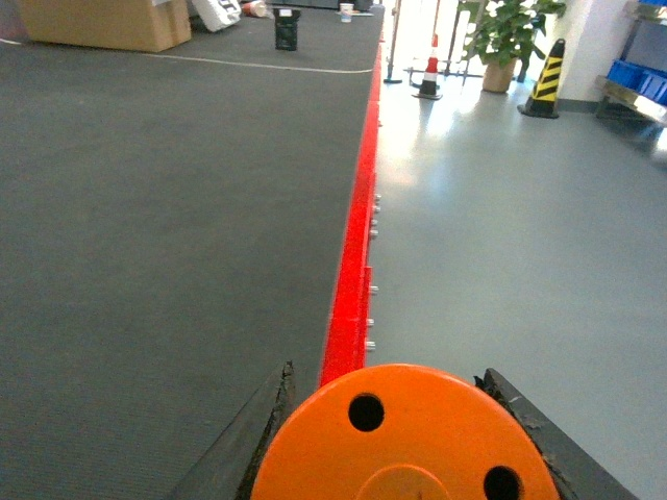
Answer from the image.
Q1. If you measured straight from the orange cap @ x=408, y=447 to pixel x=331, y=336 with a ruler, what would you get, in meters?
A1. 0.350 m

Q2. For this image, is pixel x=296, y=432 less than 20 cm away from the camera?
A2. yes

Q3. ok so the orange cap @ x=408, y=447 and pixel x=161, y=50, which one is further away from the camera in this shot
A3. pixel x=161, y=50

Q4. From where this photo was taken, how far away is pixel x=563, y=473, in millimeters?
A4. 61 mm

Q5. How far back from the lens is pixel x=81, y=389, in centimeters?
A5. 34.7 cm

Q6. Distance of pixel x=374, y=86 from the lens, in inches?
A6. 45.3 in

